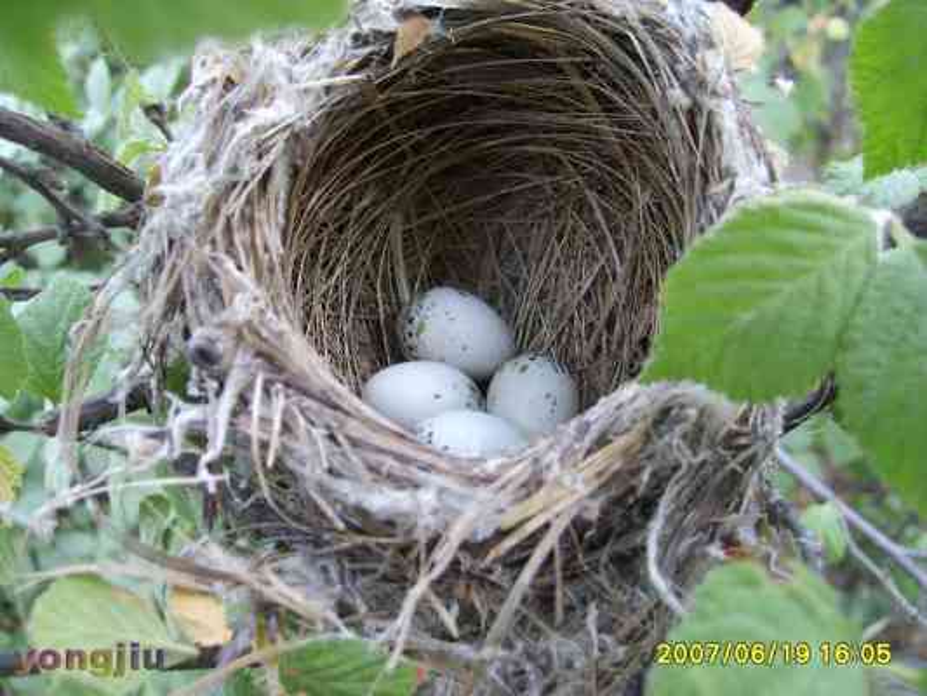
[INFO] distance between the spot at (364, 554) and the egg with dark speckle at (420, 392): 5.3 centimeters.
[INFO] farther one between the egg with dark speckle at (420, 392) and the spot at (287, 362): The egg with dark speckle at (420, 392).
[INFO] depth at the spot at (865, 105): 14.7 centimeters.
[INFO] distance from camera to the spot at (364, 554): 17.0 centimeters.
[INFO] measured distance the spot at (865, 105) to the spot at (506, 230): 10.9 centimeters.
